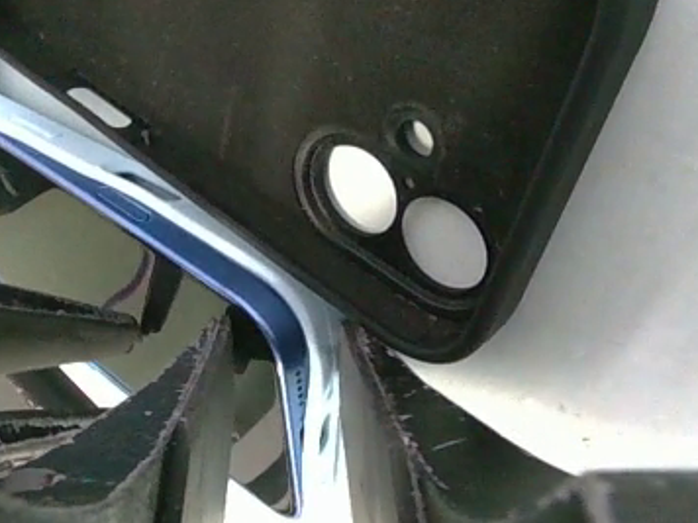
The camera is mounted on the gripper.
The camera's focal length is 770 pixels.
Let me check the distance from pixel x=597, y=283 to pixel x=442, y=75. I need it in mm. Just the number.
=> 36
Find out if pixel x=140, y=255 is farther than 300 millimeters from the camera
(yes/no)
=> no
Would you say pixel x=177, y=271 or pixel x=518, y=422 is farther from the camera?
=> pixel x=177, y=271
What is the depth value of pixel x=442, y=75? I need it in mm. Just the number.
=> 107
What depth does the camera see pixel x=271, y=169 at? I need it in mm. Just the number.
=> 141
